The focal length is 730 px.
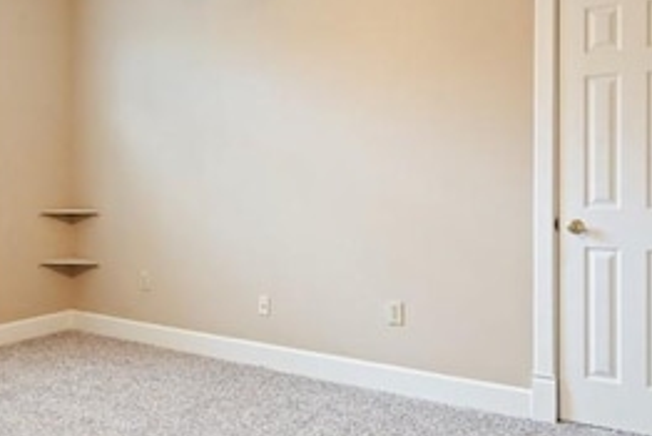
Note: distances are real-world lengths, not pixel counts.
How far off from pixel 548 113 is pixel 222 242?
2.13m

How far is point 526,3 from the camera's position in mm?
3544

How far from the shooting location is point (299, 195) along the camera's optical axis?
430 centimetres

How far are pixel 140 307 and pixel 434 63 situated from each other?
261 centimetres

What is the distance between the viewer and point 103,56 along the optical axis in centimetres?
504

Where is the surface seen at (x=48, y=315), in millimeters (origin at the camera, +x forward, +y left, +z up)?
(5114, 2025, -701)

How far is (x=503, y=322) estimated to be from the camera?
3698 mm

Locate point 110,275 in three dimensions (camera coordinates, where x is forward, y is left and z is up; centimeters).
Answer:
(510, 156, -41)

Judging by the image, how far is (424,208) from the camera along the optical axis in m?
3.89

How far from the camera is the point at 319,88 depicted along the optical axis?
4.18 meters

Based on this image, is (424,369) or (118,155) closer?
(424,369)

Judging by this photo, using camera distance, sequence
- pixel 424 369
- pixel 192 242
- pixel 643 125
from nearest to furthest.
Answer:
1. pixel 643 125
2. pixel 424 369
3. pixel 192 242

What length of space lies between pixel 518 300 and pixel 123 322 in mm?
2759

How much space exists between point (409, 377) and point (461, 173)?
1122 millimetres

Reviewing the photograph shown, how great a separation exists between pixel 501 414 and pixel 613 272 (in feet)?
2.86

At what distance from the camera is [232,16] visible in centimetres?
446

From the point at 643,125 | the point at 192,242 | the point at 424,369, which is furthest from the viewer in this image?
the point at 192,242

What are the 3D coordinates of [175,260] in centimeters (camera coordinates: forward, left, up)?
(480, 102, -28)

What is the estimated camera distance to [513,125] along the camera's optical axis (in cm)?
361

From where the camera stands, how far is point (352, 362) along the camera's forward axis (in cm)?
414

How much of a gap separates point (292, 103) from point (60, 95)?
1.95 metres

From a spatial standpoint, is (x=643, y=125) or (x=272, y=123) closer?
(x=643, y=125)

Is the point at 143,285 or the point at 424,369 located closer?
the point at 424,369
